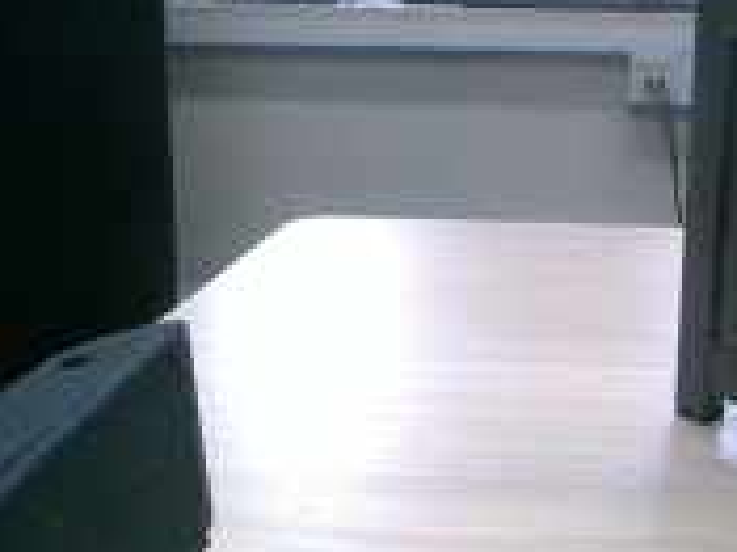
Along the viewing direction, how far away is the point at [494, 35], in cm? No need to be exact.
156 centimetres
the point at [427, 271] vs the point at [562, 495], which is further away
The point at [427, 271]
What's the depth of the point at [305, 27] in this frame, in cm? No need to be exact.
163 centimetres
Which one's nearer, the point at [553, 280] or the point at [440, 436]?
The point at [440, 436]
